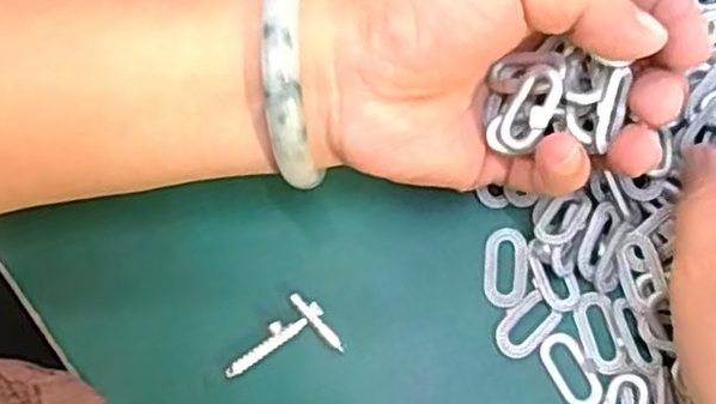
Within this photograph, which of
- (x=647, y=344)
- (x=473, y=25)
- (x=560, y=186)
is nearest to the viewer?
(x=473, y=25)

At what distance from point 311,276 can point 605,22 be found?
127 mm

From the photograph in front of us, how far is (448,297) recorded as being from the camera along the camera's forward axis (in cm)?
27.7

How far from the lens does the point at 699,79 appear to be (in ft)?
0.907

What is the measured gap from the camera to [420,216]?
286 millimetres

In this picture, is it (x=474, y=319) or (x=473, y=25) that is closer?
(x=473, y=25)

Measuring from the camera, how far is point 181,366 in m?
0.274

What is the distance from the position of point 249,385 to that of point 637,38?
163 mm

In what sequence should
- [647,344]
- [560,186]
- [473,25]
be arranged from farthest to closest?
[647,344] → [560,186] → [473,25]

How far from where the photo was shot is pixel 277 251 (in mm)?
283

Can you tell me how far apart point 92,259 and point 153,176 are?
0.168 feet

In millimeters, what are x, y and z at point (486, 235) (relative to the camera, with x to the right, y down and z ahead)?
(45, 12, 282)

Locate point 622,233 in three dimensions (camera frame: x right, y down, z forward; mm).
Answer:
(89, 11, 272)

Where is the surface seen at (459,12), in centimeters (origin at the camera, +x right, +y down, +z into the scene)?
(2.7, -5.0, 21.2)

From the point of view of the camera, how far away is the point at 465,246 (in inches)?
11.07

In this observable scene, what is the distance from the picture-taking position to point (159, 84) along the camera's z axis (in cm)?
23.2

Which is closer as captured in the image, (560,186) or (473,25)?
(473,25)

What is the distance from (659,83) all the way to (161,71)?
144 mm

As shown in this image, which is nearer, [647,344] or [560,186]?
[560,186]

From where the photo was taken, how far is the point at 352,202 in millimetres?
287

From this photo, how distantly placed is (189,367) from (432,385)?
82 mm

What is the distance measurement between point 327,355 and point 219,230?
2.28 inches

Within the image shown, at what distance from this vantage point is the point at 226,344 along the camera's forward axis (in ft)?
0.903
